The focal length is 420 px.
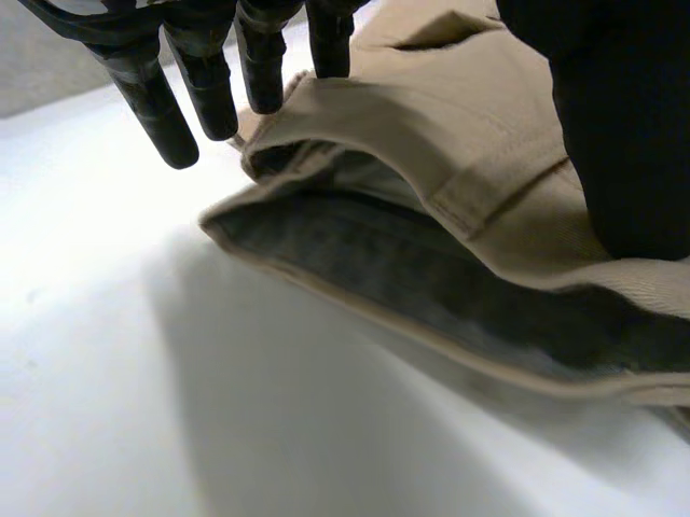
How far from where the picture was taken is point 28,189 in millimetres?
413

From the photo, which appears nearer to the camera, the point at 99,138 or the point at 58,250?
the point at 58,250

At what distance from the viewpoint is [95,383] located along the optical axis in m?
0.258

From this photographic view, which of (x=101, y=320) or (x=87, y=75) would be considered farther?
(x=87, y=75)

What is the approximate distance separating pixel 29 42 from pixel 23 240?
34.6cm

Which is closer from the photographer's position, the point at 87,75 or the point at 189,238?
the point at 189,238

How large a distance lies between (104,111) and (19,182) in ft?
0.506

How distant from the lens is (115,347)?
0.274m

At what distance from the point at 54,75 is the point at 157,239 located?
40.2cm

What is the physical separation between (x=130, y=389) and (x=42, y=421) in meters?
0.050

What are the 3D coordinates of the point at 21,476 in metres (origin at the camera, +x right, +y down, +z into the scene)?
(-0.172, 0.114, 0.223)

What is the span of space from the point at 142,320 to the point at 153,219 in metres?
0.110

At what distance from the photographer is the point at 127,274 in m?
0.318

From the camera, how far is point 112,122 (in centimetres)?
50.2

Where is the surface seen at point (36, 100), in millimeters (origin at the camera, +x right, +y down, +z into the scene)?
(-417, -217, 564)

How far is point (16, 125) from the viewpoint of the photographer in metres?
0.528

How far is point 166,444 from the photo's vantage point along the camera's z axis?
0.229 m

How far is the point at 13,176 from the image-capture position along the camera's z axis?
0.433 metres

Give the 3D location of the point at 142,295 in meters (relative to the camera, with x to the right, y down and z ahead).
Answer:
(-0.145, 0.024, 0.302)

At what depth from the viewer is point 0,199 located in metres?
0.403

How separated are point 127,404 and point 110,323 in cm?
6.7
